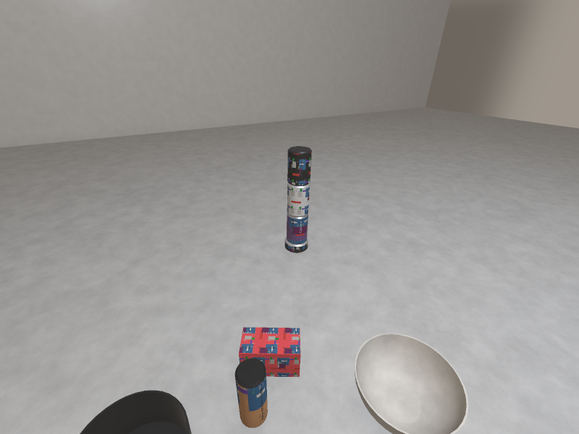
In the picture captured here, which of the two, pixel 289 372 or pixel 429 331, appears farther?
pixel 429 331

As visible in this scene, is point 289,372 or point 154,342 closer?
point 289,372

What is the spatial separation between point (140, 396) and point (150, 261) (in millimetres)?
534

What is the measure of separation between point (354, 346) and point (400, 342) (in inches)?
4.41

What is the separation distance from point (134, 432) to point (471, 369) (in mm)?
700

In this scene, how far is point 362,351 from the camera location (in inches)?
22.90

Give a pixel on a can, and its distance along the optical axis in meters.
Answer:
[298,200], 0.898 meters

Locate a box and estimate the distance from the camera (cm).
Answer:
(273,349), 57.2 cm

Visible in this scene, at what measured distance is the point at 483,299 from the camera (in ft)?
2.67

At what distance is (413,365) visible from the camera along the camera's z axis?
600mm

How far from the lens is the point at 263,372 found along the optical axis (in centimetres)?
47.2

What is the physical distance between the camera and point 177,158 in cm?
196.6

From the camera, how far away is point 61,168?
1727 millimetres

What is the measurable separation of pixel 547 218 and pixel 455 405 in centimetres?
119.6

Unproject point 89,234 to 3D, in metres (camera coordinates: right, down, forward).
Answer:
(-0.776, 0.069, 1.079)

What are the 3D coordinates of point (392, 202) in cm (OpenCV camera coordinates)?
(51.5, -7.4, 138.8)

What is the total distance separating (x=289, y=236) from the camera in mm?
976

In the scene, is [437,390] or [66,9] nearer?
[437,390]

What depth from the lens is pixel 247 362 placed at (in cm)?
48.6

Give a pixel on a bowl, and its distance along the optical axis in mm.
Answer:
[410, 386], 583 mm
